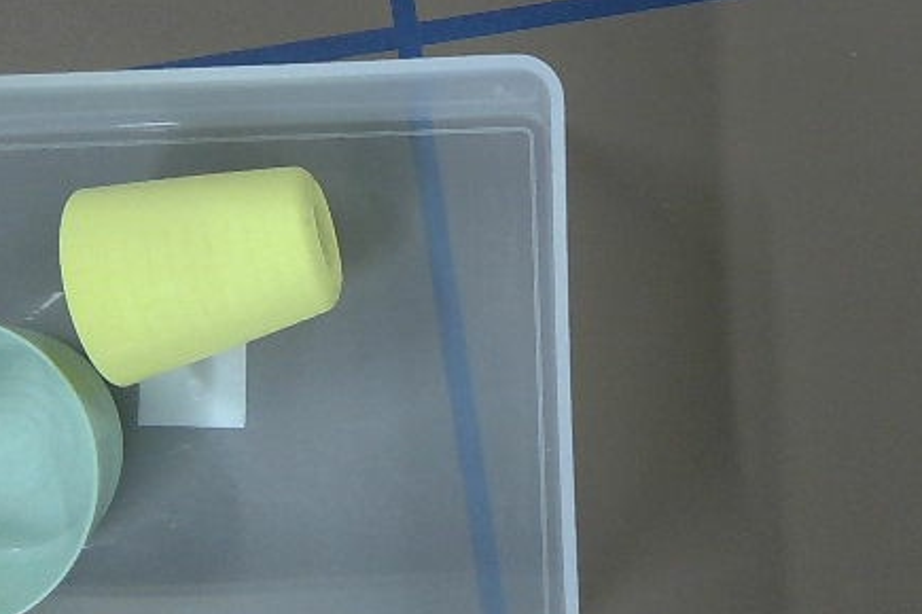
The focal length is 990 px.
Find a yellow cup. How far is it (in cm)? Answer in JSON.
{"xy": [183, 267], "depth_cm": 34.3}
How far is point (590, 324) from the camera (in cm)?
40.8
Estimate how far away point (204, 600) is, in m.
0.407
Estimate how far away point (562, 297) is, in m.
0.317
